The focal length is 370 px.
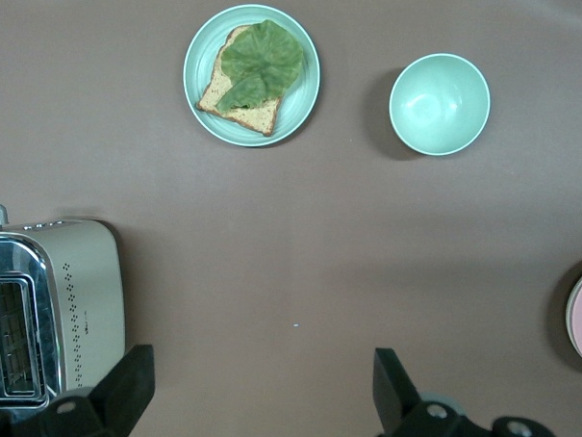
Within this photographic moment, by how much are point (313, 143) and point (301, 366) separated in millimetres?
355

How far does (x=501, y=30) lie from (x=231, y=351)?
2.089 ft

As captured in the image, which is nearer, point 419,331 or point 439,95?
point 439,95

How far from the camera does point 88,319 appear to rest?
1.598 ft

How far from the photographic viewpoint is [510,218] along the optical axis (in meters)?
0.568

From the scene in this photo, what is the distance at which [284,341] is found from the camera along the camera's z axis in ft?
1.960

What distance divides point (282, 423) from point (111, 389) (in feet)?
1.884

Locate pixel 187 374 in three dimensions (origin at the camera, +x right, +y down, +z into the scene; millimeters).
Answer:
(-173, 260, 609)

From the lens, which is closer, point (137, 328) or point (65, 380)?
point (65, 380)

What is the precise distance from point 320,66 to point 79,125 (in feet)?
1.255

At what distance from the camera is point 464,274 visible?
0.578 m

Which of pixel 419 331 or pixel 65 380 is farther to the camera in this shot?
pixel 419 331

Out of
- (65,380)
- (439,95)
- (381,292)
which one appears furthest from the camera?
(381,292)

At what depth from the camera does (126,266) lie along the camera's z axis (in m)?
0.596

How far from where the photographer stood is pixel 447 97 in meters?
0.540

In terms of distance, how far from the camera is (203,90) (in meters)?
0.553

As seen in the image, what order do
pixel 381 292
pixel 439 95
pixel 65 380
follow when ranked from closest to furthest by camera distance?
1. pixel 65 380
2. pixel 439 95
3. pixel 381 292

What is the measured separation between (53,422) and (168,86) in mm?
548

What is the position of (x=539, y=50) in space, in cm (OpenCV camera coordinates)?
(36.0, -24.3, 54.5)

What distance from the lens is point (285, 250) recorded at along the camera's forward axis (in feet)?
1.917

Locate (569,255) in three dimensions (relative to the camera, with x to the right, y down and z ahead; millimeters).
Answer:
(428, 57, 569)

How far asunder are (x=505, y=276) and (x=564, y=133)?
0.229 meters

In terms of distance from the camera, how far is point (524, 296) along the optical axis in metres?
0.578
